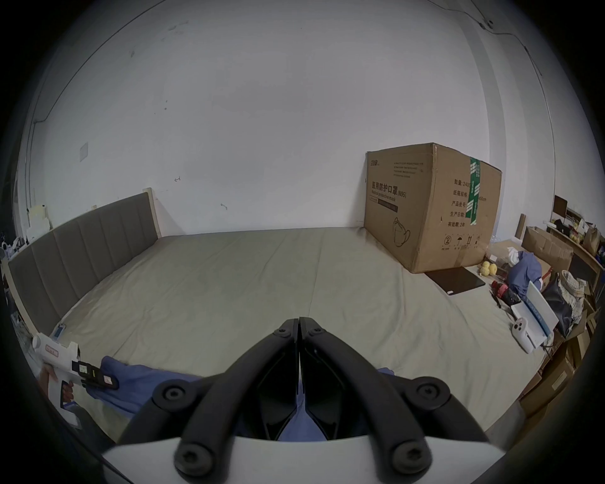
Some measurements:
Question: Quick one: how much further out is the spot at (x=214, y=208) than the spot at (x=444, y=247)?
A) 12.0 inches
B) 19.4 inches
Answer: B

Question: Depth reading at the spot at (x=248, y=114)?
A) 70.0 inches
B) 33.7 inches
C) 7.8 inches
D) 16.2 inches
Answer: B

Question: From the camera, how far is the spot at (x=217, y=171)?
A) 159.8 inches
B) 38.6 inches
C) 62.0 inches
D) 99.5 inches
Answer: B

